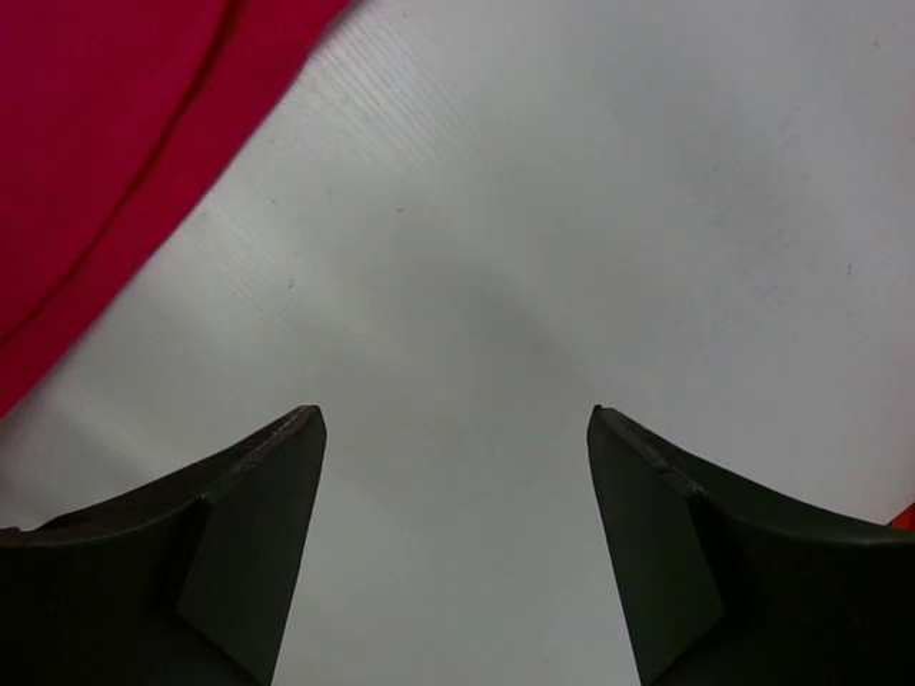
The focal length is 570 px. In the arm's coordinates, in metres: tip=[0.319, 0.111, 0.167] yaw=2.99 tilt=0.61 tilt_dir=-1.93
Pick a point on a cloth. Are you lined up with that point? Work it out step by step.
Cloth: pixel (132, 99)
Going straight down, the gripper lands at: (415, 302)
Gap right in the image ≈ -0.129 m
Gap up in the image ≈ 0.102 m
Image right, in the arm's axes = (cos(yaw), sin(yaw)) = (cos(2.99), sin(2.99)) = (-0.989, 0.151)
Image up, in the arm's axes = (-sin(yaw), cos(yaw)) = (-0.151, -0.989)
Move = gap right × image right + gap up × image up = -0.129 × (-0.989, 0.151) + 0.102 × (-0.151, -0.989) = (0.112, -0.120) m
New position = tip + move = (0.319, 0.111) + (0.112, -0.120) = (0.431, -0.009) m
Length of the move = √(0.112² + (-0.120)²) = 0.164 m
Lined up (within 0.02 m)? 0.164 ≥ 0.02, so no
